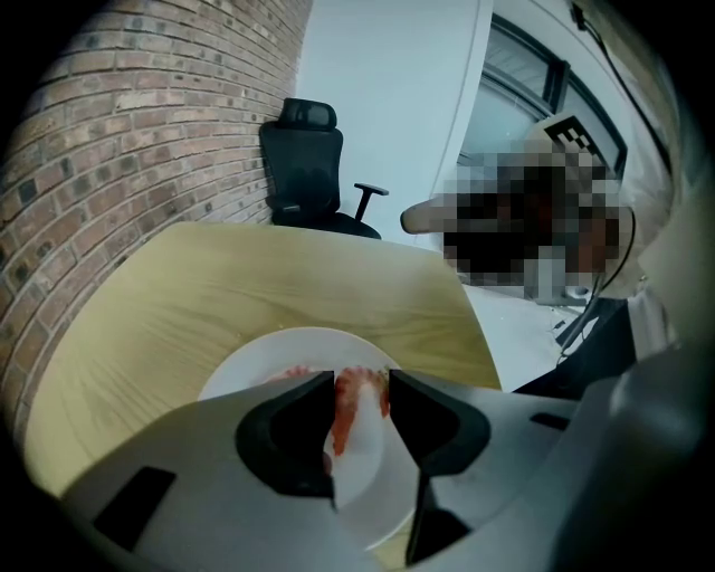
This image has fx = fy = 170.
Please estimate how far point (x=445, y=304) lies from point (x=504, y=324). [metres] 1.746 m
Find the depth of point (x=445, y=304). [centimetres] 19.1 cm
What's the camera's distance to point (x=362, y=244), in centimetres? 26.5 cm
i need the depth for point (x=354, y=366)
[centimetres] 11.8 cm
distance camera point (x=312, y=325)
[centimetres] 14.8 cm
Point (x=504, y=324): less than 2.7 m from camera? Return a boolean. True
